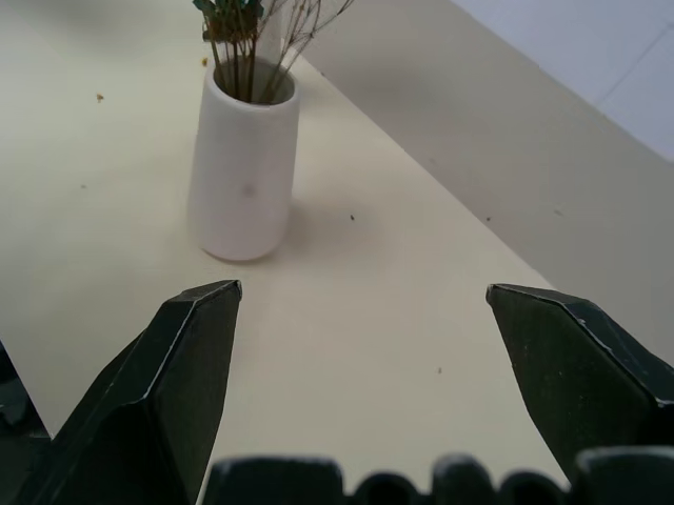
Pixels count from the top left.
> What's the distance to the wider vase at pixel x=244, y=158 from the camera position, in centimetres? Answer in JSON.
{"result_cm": 25.3}
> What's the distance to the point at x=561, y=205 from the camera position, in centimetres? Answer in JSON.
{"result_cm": 48.9}
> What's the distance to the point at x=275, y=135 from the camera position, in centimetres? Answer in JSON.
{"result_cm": 24.7}
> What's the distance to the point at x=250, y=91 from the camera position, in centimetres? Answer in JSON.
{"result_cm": 26.8}
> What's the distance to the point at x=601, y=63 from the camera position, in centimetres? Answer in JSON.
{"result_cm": 62.5}
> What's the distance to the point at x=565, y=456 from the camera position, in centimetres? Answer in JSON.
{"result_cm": 7.4}
